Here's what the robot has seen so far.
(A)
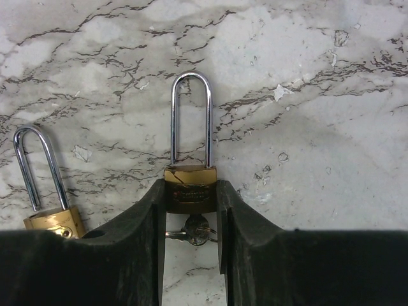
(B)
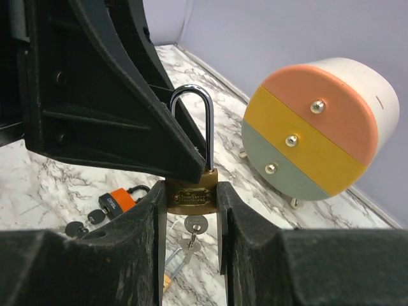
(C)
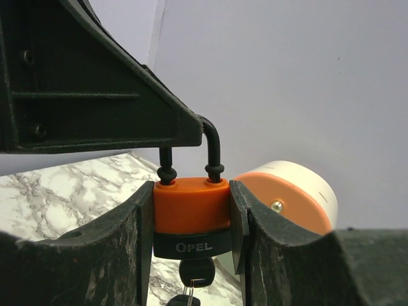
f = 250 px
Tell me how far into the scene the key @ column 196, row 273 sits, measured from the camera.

14.6 cm

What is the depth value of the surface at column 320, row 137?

60.2 cm

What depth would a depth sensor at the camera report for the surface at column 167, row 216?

13.1 cm

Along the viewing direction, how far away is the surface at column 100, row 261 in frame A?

4.9 cm

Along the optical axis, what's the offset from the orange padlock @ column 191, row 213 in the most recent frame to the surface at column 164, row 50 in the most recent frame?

68.5 cm

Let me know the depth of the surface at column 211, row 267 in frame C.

14.7 cm

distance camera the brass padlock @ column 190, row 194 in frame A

14.1 cm

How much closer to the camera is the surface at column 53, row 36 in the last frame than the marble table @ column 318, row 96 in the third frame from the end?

3.7 cm

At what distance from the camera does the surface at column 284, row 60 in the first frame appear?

13.9 cm

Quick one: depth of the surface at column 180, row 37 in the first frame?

13.8 cm

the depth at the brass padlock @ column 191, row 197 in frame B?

14.1 cm

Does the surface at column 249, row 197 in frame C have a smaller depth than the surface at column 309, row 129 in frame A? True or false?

true

